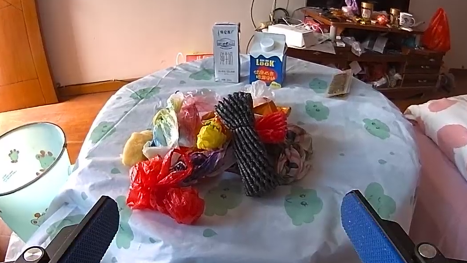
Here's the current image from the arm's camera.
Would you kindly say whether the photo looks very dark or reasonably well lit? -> Reasonably well lit
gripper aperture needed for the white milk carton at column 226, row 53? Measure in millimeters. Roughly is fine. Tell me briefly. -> The white milk carton at column 226, row 53 is roughly 58 millimeters across.
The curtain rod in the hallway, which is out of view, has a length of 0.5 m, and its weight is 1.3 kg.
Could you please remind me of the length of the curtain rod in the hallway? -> The curtain rod in the hallway is 0.5 m long.
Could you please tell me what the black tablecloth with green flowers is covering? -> The tablecloth is pale, not black; it covers a table.
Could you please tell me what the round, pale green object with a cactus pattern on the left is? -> A bin or bucket
